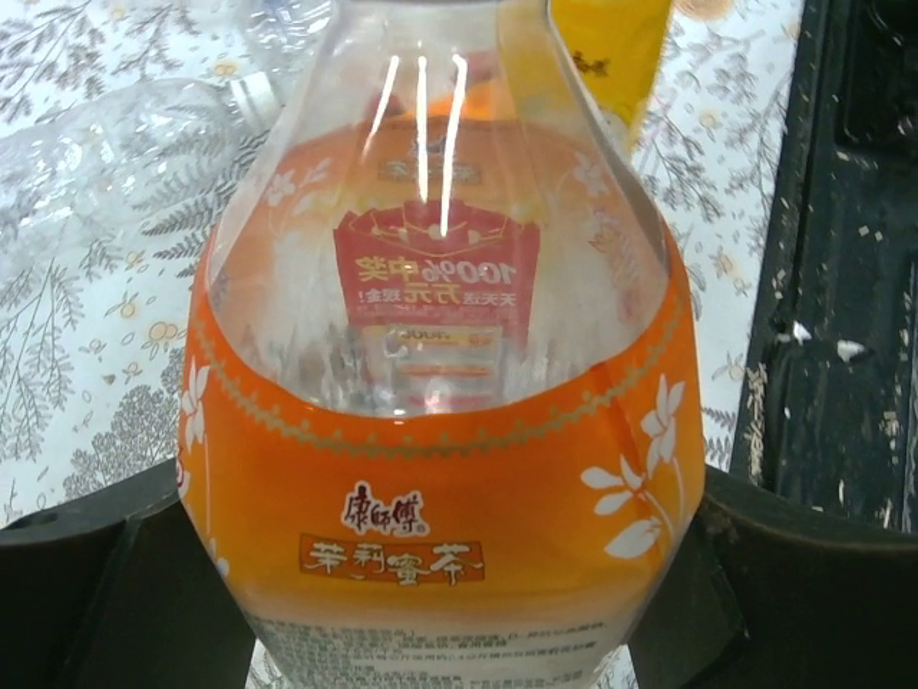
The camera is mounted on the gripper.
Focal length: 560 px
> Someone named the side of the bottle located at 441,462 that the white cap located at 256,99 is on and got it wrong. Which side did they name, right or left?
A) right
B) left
A)
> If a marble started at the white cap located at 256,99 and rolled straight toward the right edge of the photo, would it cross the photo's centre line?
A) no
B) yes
B)
